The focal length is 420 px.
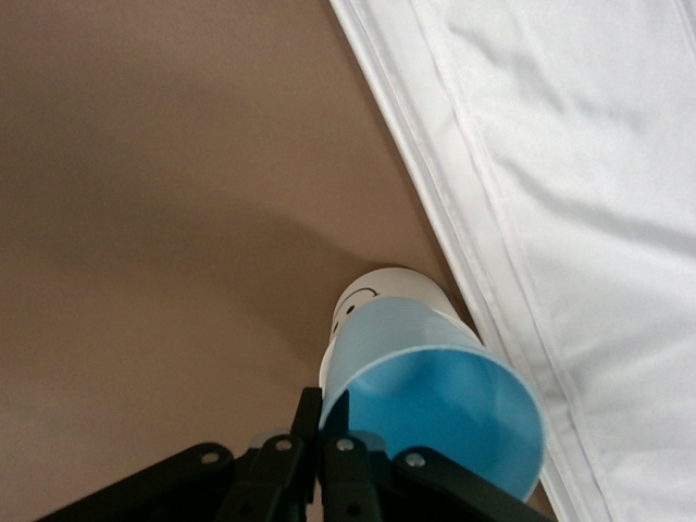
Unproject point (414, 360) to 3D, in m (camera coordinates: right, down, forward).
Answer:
(0.035, 0.053, 0.235)

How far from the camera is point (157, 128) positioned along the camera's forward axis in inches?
10.70

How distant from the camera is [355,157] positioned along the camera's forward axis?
0.904 ft

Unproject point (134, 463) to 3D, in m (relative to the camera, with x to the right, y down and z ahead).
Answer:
(-0.176, 0.160, 0.338)

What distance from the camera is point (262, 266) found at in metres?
0.297

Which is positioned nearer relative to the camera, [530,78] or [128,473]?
[530,78]

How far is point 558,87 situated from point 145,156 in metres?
0.269

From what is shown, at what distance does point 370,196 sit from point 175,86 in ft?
0.468

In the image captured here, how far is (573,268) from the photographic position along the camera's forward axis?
29.3 cm

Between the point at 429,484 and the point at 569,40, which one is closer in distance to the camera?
the point at 429,484

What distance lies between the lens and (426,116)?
265 millimetres

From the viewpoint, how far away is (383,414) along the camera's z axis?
0.699ft

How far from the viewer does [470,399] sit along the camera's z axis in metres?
0.197

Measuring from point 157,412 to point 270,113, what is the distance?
9.48 inches

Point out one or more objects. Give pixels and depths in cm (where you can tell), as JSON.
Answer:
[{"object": "white mug", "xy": [383, 289]}, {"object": "blue cup", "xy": [435, 401], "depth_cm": 21.4}, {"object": "cloth", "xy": [564, 164], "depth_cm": 27.4}]

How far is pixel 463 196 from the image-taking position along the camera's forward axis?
0.280 m

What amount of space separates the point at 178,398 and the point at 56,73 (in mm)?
238

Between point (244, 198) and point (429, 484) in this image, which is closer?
point (429, 484)
